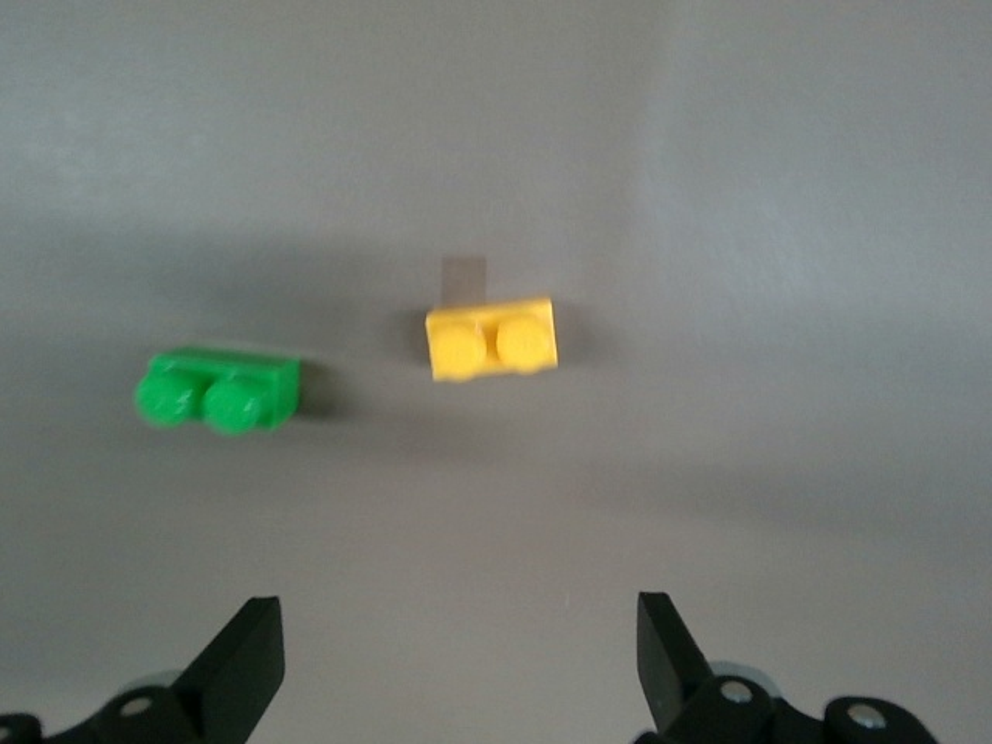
the block @ [507, 337] distance from lens (cm) = 30.1
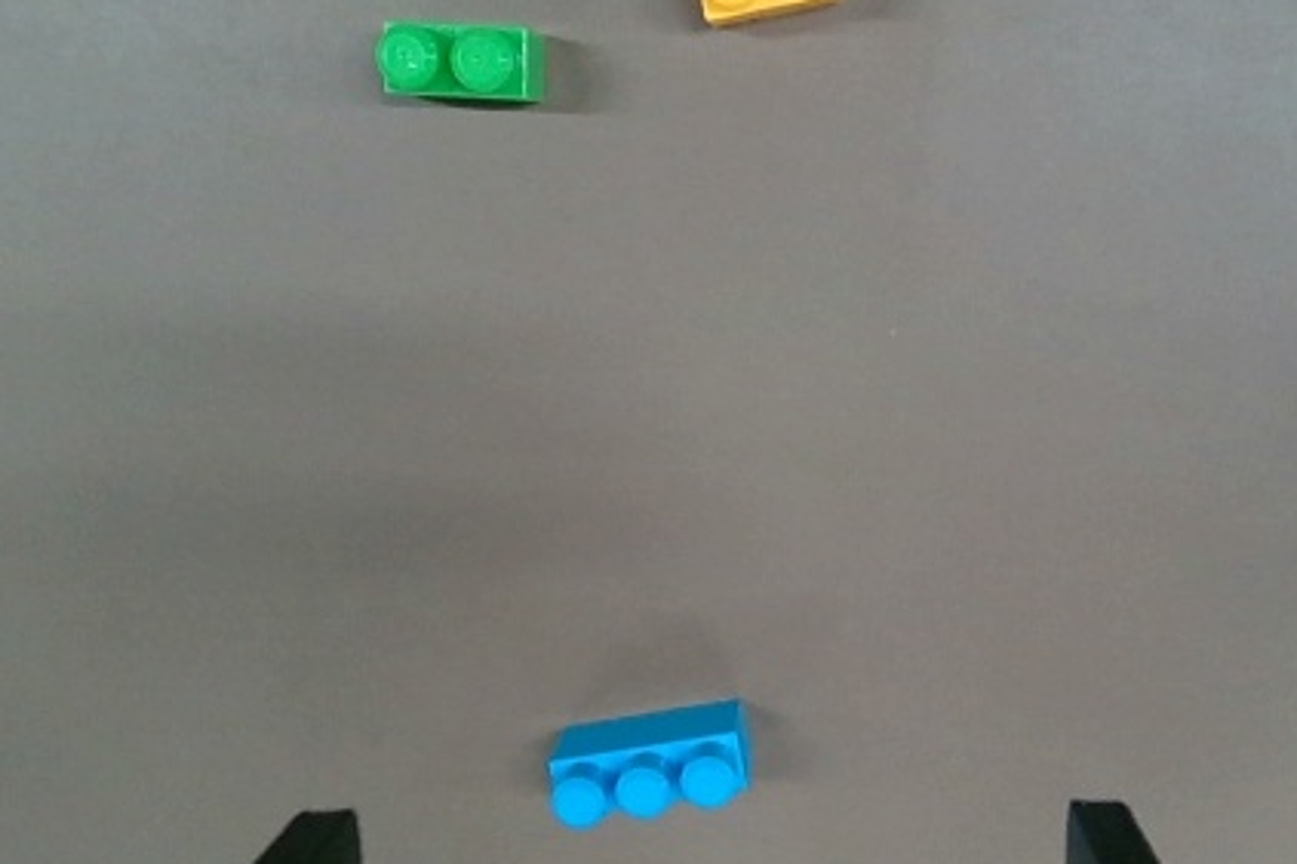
the block @ [634, 764] distance from lens (cm) = 58.5
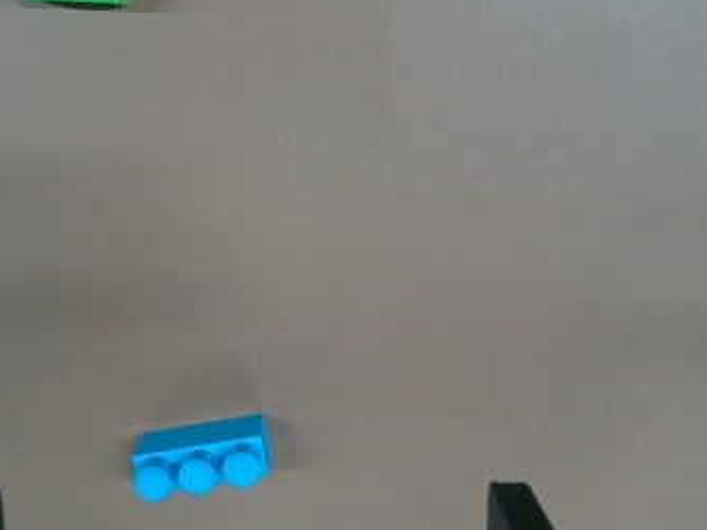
the block @ [195, 457] distance from lens (cm) = 58.7
